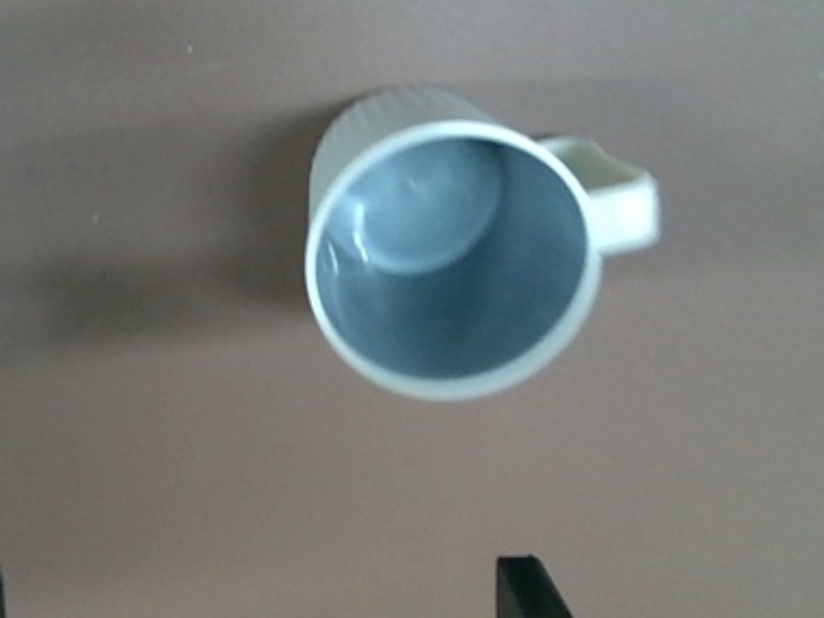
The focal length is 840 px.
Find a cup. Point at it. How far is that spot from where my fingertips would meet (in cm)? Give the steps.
Where the fingertips would meet: pixel (253, 571), depth: about 16.4 cm
Cup: pixel (463, 232), depth: about 32.9 cm
Forward = object depth - fingertip depth = 32.9 - 16.4 = 16.5 cm
Right of the fingertips: about 7.2 cm
Down from the fingertips: about -7.3 cm
Total distance = sqrt(forward^2 + right^2 + down^2) = sqrt(16.5^2 + 7.2^2 + (-7.3)^2) = 19.4 cm
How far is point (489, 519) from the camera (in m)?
0.381
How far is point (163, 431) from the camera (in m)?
0.363
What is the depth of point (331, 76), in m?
0.312
